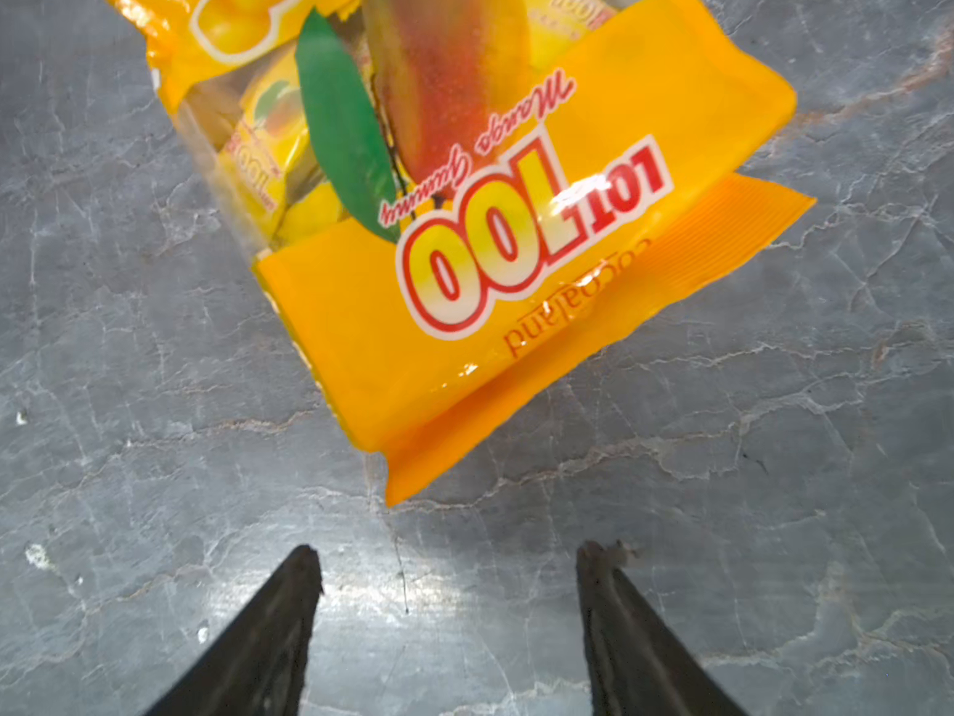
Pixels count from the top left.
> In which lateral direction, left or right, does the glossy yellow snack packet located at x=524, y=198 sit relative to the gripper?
right
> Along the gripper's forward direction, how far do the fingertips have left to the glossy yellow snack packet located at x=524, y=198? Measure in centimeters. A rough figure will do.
4
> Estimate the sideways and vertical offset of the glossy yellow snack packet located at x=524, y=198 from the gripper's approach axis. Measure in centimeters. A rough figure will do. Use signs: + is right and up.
(2, 7)
